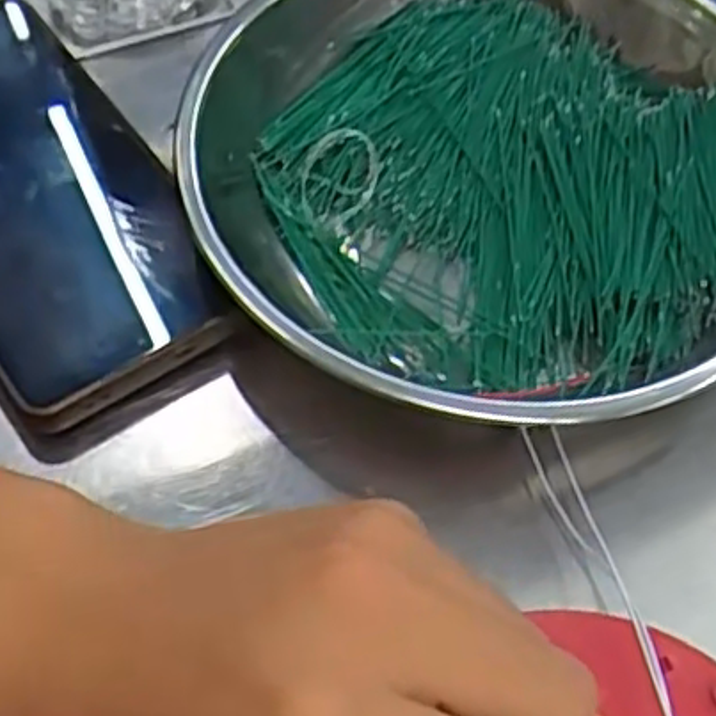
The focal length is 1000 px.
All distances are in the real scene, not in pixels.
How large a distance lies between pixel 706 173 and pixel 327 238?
12.1 centimetres

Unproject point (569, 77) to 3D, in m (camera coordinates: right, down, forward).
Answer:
(0.071, -0.093, 0.340)

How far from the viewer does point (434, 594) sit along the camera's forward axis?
18.1cm

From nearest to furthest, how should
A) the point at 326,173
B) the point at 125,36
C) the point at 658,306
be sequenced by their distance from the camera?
the point at 658,306 < the point at 326,173 < the point at 125,36

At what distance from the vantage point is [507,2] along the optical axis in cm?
35.6

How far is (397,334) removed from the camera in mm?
300

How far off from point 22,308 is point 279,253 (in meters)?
0.080

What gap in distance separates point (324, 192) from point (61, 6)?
13.3 cm

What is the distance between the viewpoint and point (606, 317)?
29.2 cm

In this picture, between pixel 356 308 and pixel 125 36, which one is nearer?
pixel 356 308

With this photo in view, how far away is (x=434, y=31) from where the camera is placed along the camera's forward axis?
1.151ft

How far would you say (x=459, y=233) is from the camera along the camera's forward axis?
316 mm

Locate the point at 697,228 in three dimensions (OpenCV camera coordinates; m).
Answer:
(0.104, -0.039, 0.307)

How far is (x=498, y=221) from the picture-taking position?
0.316 m

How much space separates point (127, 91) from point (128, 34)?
0.073 feet

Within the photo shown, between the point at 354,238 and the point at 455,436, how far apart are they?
71 mm

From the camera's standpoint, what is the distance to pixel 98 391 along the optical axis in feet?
0.910

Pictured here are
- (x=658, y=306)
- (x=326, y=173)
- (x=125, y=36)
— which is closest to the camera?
(x=658, y=306)

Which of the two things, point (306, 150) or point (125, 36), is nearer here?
point (306, 150)

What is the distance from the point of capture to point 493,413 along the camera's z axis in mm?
249

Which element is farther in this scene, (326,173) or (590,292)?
(326,173)

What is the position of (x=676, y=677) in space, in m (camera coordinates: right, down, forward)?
(0.079, 0.080, 0.243)

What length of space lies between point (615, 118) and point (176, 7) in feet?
0.536
